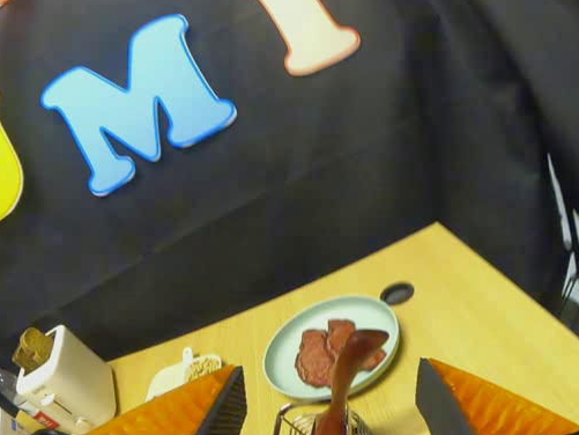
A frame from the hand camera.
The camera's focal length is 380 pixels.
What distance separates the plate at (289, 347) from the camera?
The distance from the camera to the plate at (289, 347) is 52.6 cm.
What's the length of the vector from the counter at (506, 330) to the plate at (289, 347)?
The distance of the counter at (506, 330) from the plate at (289, 347) is about 30.9 cm.
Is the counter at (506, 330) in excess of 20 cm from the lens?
yes
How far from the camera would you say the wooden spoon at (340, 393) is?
The camera sees the wooden spoon at (340, 393) at a depth of 26.4 cm.
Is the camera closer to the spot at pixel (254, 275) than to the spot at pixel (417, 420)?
no
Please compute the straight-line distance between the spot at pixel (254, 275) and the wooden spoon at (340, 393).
Measured point to point, the spot at pixel (254, 275) and the wooden spoon at (340, 393) are 53.4 cm apart.
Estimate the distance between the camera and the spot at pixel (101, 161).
Looking through the camera, the spot at pixel (101, 161) is about 69.9 cm away.
